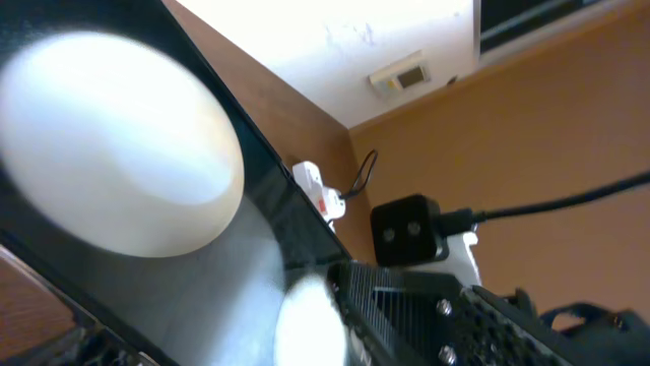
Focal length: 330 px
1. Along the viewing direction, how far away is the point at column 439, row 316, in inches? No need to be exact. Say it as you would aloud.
six inches
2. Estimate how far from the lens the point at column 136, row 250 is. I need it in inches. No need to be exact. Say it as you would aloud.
three inches
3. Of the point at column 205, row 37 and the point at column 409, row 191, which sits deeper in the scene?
the point at column 409, row 191
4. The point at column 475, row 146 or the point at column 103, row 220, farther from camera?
the point at column 475, row 146
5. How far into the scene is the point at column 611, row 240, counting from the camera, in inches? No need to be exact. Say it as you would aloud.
twenty-seven inches
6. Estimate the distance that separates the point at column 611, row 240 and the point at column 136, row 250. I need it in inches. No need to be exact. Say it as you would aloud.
thirty-six inches
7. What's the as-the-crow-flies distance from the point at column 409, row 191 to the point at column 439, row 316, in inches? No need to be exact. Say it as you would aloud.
thirty inches
